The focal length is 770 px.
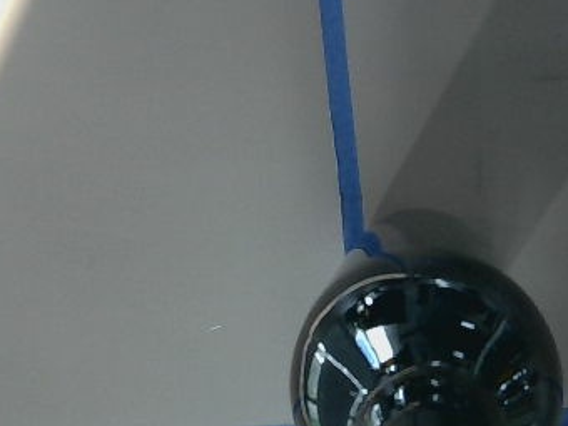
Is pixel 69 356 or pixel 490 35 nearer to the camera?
pixel 490 35

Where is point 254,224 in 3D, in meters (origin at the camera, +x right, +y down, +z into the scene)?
(-0.013, 0.005, 0.361)

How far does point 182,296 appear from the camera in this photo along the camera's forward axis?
370 millimetres

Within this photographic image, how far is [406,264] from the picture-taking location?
0.206 metres

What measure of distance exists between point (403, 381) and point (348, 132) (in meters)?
0.187

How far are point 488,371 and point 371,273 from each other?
4.1 centimetres

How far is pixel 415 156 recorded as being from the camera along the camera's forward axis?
34.5 centimetres

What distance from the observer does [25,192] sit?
37.9 cm

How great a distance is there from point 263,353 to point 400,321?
178 mm

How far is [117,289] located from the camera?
0.376m

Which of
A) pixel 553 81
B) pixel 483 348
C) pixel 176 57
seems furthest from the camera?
pixel 176 57

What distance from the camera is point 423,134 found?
34.3 centimetres

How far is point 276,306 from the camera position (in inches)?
14.29

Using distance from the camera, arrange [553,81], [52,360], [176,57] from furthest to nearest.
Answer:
[52,360], [176,57], [553,81]

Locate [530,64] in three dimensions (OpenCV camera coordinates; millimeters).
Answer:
(108, -66, 332)

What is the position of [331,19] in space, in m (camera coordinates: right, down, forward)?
(0.021, -0.087, 0.346)

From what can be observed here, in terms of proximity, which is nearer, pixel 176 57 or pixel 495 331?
pixel 495 331

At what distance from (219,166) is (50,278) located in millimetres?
98

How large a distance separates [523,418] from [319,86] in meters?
0.196

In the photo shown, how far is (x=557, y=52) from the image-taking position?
0.329 metres

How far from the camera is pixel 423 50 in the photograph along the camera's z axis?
1.115 ft

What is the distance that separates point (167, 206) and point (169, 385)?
8.5 centimetres

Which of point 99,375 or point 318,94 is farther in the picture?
point 99,375
